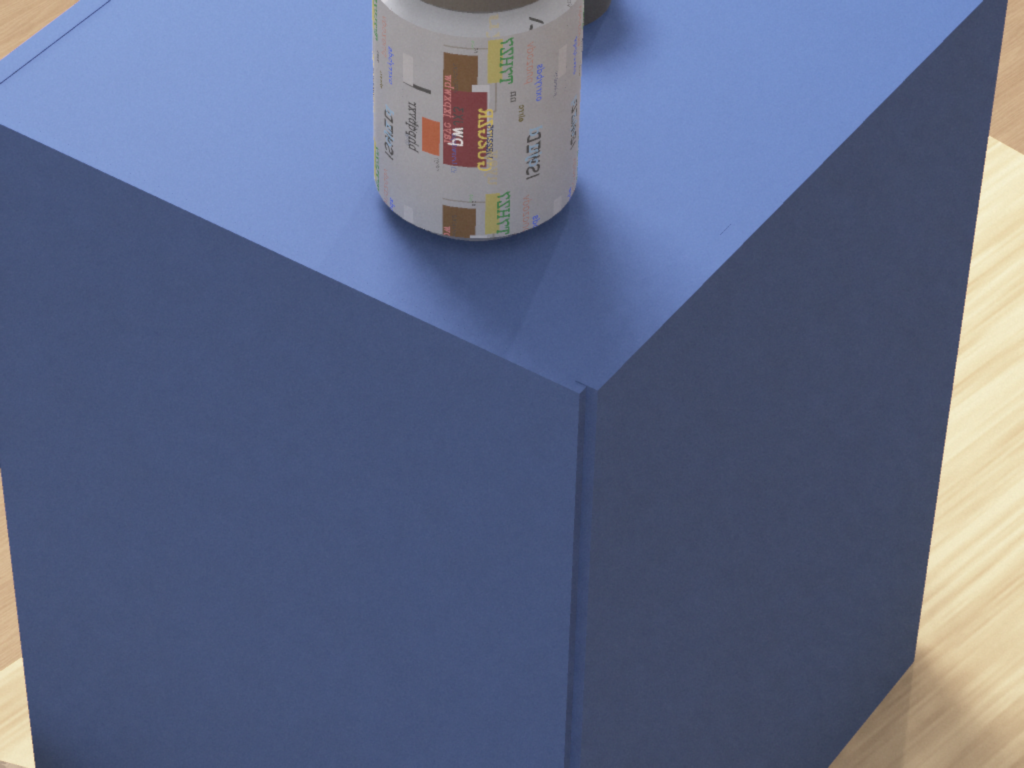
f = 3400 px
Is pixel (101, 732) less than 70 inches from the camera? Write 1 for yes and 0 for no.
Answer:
1
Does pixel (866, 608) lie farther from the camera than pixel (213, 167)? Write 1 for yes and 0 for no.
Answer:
1
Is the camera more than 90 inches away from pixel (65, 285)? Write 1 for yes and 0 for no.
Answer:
0
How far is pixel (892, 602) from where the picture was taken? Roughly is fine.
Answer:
50 inches.
